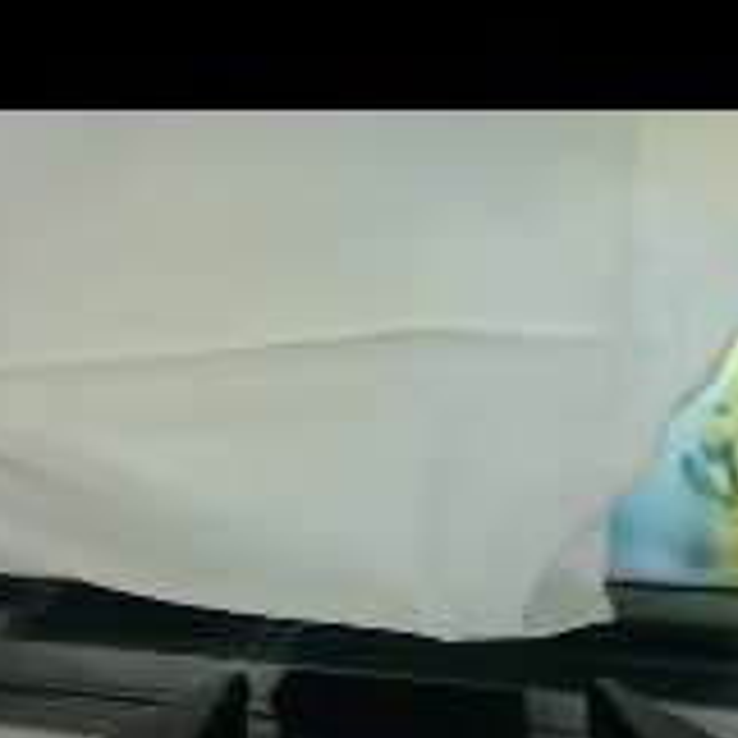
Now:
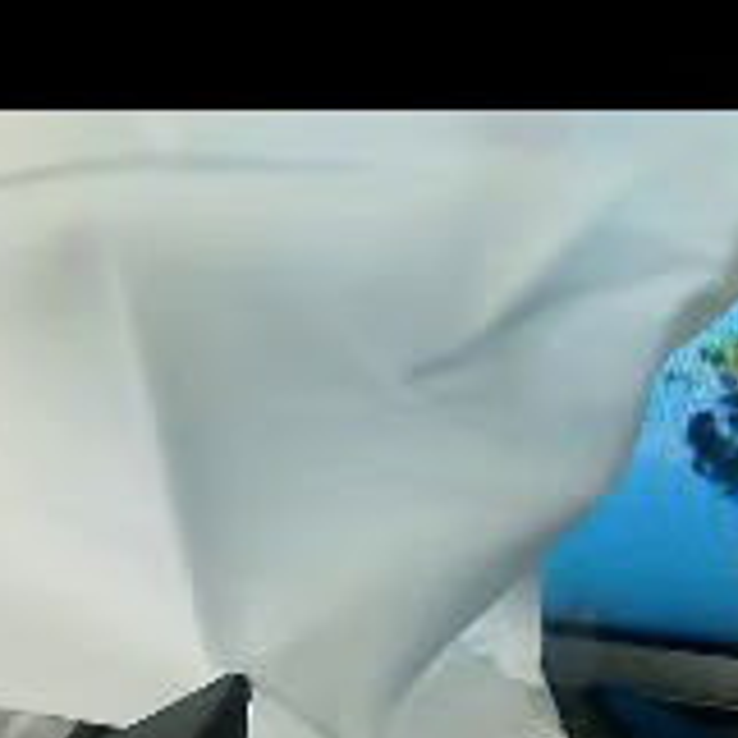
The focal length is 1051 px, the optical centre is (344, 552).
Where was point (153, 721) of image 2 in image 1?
on the gripper
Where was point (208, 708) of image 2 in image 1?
on the gripper
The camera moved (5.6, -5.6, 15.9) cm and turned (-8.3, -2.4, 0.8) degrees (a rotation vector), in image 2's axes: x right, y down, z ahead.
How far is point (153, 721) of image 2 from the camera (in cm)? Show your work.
Same point in image 1: it moves with the camera, so can't triangulate
Estimated depth ≈ 14.5 cm
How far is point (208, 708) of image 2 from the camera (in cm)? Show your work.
Same point in image 1: it moves with the camera, so can't triangulate
Estimated depth ≈ 15.1 cm
